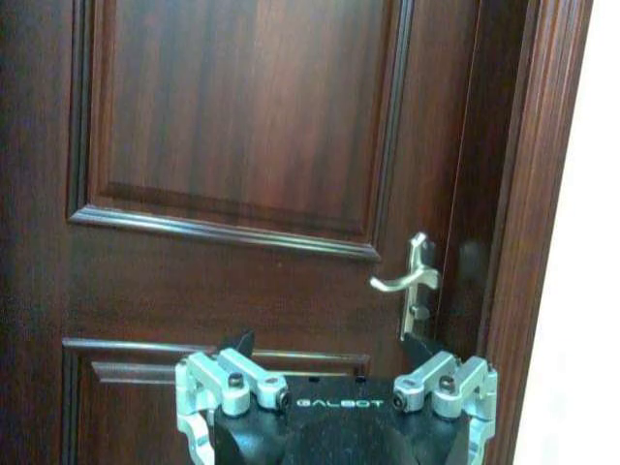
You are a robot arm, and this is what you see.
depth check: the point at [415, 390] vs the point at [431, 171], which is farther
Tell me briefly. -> The point at [431, 171] is further away.
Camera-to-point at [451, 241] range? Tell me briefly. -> It's roughly 20in from the lens.
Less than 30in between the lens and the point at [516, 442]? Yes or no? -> yes
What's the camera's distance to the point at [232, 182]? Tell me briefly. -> It's 18in away.
